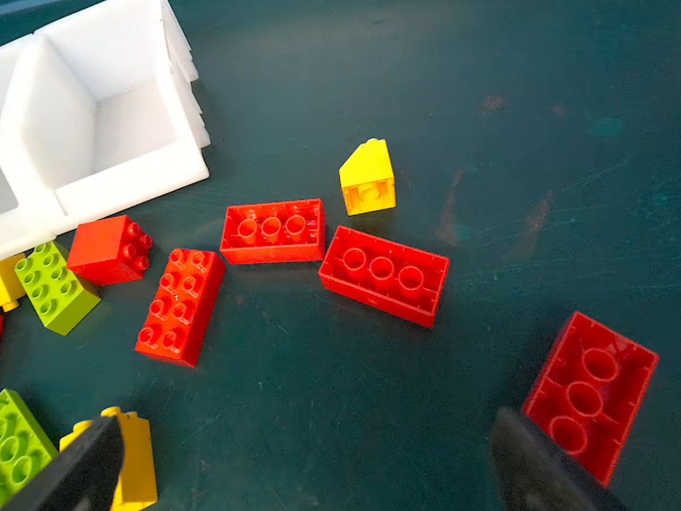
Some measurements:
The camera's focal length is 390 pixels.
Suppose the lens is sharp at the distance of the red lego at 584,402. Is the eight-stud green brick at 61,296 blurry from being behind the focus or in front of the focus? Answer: behind the focus
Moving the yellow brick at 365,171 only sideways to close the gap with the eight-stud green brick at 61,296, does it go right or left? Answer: left
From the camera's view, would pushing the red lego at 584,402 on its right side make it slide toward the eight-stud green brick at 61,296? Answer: yes
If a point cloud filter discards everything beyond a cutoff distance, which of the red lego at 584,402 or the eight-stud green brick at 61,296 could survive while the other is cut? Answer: the red lego
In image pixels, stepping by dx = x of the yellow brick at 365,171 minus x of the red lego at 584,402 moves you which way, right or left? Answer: left
